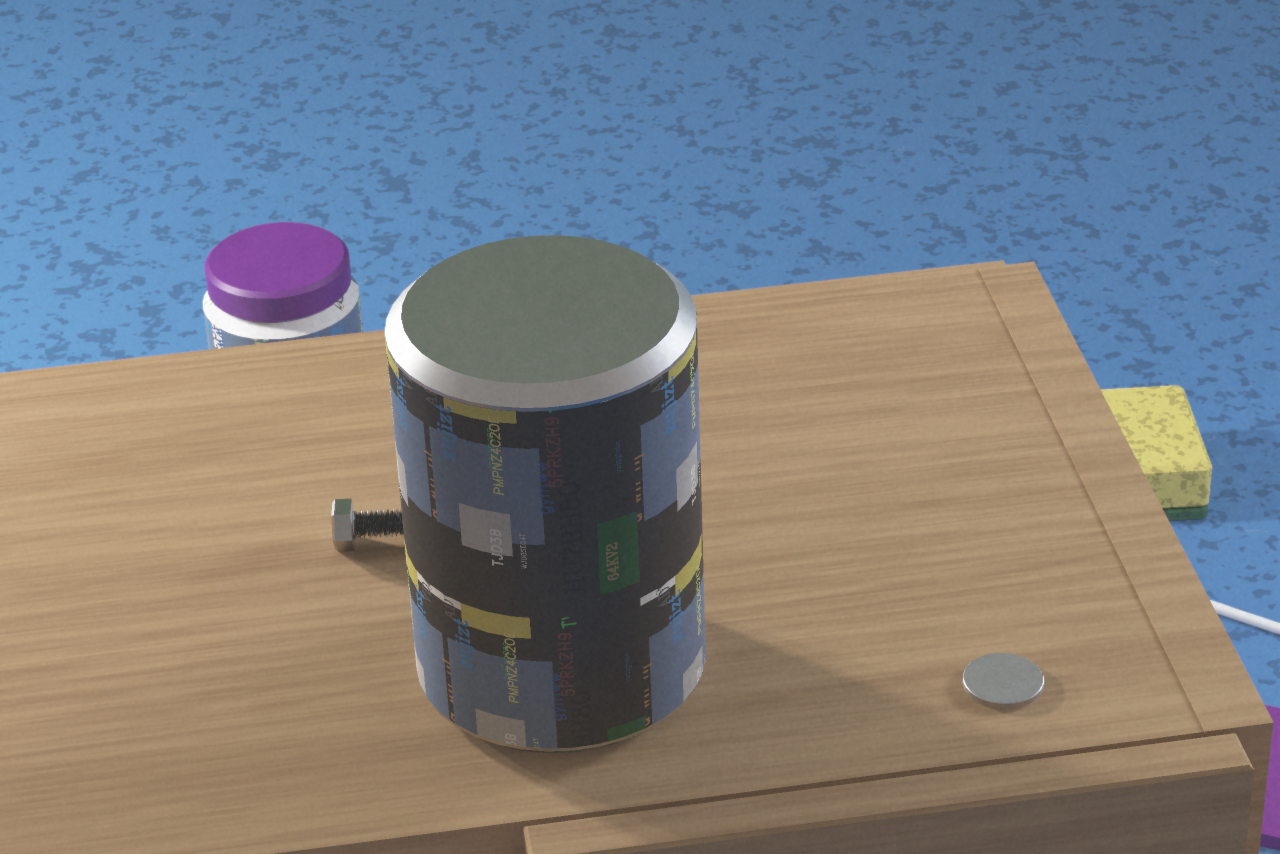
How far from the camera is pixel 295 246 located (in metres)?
1.26

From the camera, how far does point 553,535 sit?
2.319 feet

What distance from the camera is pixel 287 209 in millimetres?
1514

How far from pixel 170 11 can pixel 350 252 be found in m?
0.30

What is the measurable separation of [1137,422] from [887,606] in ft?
1.69

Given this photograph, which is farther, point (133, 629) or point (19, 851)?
point (133, 629)

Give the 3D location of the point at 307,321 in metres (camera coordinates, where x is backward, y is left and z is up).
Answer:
(-1.244, 0.137, 0.043)

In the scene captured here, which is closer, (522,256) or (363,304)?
(522,256)

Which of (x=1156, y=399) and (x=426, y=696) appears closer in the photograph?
(x=426, y=696)

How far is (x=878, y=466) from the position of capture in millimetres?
847

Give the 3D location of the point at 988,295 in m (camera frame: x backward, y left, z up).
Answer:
(-0.919, -0.106, 0.040)

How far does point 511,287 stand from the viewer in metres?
0.72

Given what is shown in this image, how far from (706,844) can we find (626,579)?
0.218 feet

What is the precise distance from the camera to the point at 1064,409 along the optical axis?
86.6 centimetres

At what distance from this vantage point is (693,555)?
0.74 metres

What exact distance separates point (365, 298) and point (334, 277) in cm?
19.7

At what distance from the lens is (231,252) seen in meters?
1.26

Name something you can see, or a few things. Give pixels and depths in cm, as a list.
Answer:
- coin (1003, 680): 76.4 cm
